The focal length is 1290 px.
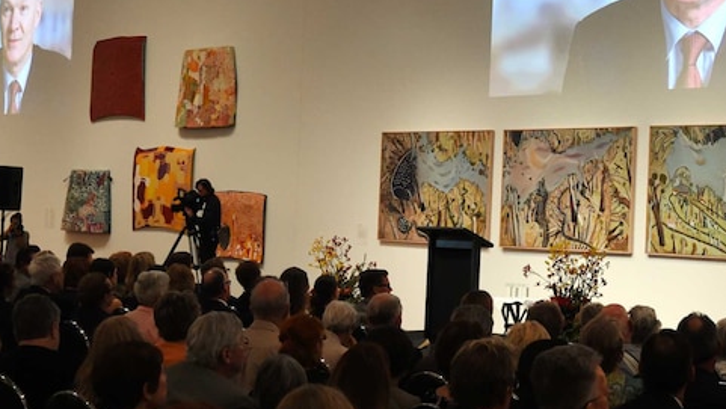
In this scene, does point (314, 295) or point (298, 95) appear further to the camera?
point (298, 95)

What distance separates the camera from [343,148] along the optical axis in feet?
49.1

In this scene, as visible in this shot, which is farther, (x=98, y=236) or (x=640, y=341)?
(x=98, y=236)

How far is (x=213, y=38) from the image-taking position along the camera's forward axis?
661 inches

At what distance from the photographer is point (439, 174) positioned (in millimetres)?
13718

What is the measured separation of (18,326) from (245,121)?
34.1 ft

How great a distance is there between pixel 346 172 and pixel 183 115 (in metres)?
3.19

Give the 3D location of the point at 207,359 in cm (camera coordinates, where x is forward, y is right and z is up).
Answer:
(530, -63, -63)

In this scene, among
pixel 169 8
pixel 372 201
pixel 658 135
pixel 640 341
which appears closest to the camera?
pixel 640 341

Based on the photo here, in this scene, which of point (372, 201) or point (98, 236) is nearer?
point (372, 201)

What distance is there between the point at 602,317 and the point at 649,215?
19.4 ft

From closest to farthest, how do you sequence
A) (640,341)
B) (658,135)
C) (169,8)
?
(640,341) < (658,135) < (169,8)

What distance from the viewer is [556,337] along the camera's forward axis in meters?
6.39

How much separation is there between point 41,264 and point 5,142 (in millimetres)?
11835

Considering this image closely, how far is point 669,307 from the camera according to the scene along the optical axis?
1158cm

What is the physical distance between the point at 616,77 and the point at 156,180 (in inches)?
290

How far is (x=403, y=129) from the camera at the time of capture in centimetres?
1421

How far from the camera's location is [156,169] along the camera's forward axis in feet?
57.0

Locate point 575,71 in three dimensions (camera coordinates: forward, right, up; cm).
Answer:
(1251, 209, 130)

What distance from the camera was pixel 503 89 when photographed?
1318 cm

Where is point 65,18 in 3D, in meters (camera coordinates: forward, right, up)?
(19.32, -4.42, 2.76)

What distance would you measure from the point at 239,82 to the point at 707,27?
6818mm

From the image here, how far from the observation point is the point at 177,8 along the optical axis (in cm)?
1740
